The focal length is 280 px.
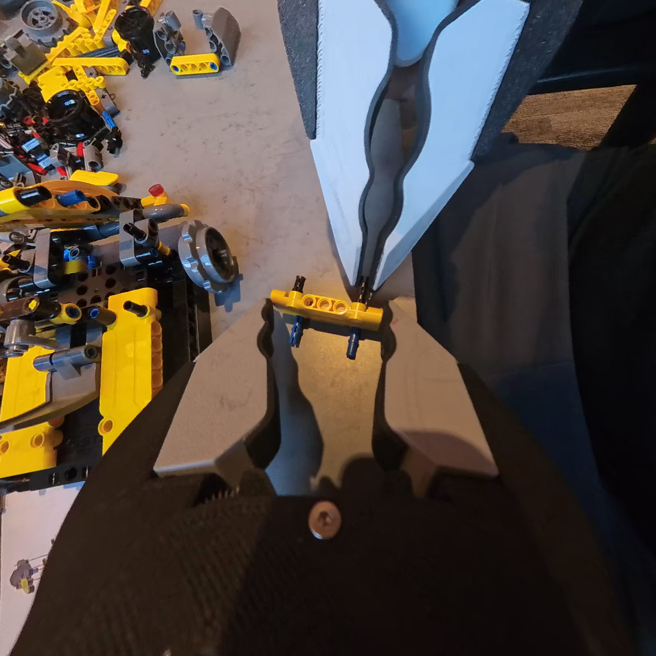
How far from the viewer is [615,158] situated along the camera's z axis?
245mm

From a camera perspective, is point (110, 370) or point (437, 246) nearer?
point (110, 370)

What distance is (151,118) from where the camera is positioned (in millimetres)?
215

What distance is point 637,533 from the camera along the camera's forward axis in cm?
18.2

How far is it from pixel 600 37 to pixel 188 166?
336 millimetres

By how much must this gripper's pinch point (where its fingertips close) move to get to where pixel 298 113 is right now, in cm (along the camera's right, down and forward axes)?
(-2.1, -13.9, 4.5)

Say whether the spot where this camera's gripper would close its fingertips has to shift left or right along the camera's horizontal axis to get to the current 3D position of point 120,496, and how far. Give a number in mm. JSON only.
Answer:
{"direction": "left", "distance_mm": 42}

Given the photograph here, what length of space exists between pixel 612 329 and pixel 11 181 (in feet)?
1.400

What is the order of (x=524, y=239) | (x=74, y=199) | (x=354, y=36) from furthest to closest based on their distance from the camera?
(x=524, y=239)
(x=74, y=199)
(x=354, y=36)

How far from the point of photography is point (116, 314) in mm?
129

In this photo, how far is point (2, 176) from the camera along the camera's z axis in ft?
0.680

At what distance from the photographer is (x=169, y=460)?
6.3 cm

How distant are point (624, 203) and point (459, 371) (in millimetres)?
242

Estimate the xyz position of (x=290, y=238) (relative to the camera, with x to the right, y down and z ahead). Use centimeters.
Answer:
(-2.4, -5.6, 17.3)

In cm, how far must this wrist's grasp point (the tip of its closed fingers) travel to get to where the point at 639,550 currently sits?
26.0

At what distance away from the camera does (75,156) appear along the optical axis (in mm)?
206

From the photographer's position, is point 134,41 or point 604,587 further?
point 134,41

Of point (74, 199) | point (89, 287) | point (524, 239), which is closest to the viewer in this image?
point (74, 199)

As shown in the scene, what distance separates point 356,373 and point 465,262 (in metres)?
0.165

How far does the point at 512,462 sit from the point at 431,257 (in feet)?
0.723

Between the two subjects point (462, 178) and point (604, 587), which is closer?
point (604, 587)

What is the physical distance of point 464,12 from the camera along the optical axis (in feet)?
0.276

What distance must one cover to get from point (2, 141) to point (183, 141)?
151 millimetres

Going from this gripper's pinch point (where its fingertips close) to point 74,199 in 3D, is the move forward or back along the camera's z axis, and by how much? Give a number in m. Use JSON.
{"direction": "back", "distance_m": 0.039}

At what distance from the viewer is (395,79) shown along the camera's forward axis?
0.132m

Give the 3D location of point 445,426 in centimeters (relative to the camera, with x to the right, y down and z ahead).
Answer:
(3.0, 2.5, 7.1)

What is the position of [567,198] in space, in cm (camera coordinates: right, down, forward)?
(20.8, -11.2, 23.9)
